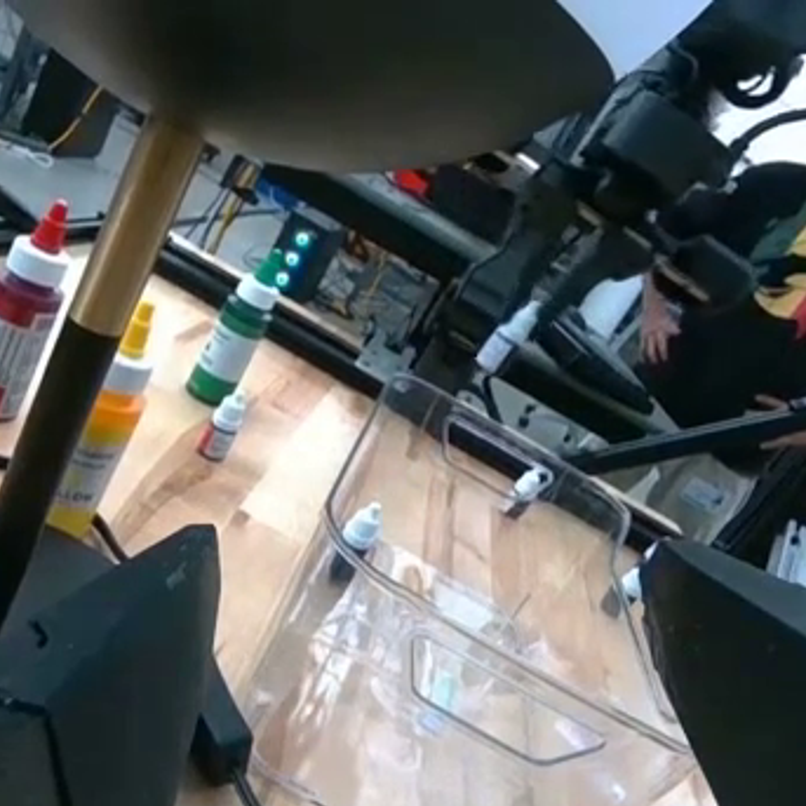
> Work out how far the gripper fingertips are from the bottle at <22, 301>.
(A) 78 centimeters (B) 52 centimeters (C) 116 centimeters (D) 35 centimeters
D
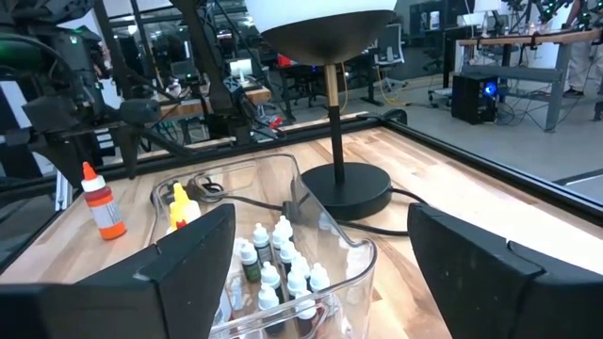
> Work out how far the gripper fingertips are from the orange-capped bottle at <97, 191>.
(A) 45 centimeters (B) 92 centimeters (C) 189 centimeters
A
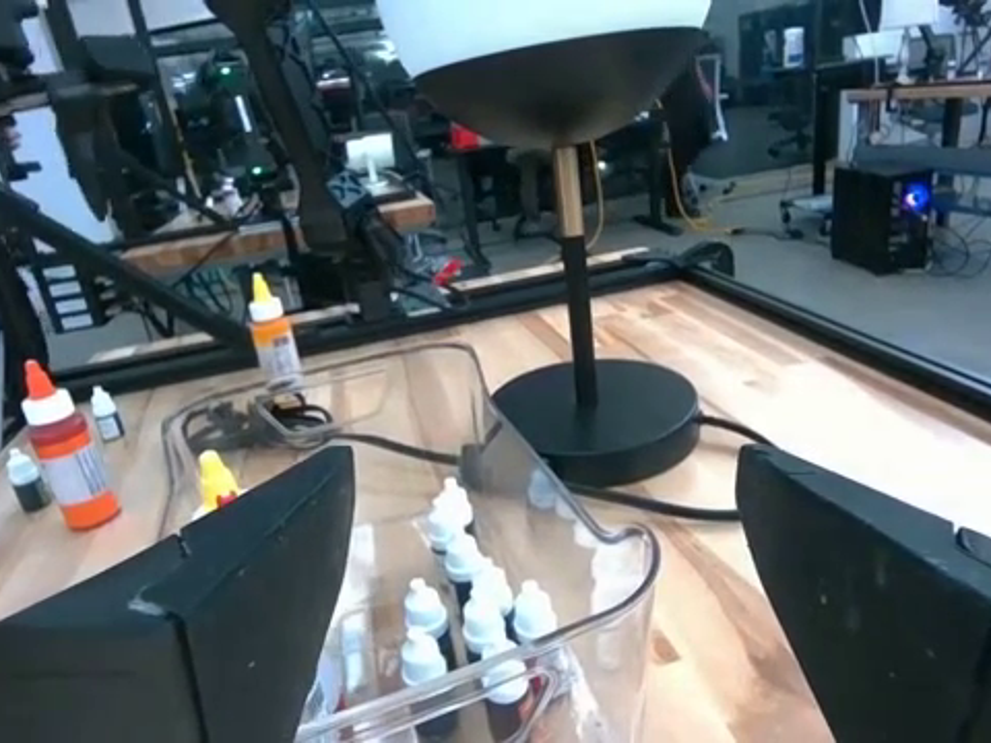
> Work out how far the gripper fingertips are from the orange bottle at <58, 426>.
(A) 129 centimeters (B) 91 centimeters (C) 64 centimeters (D) 45 centimeters
D
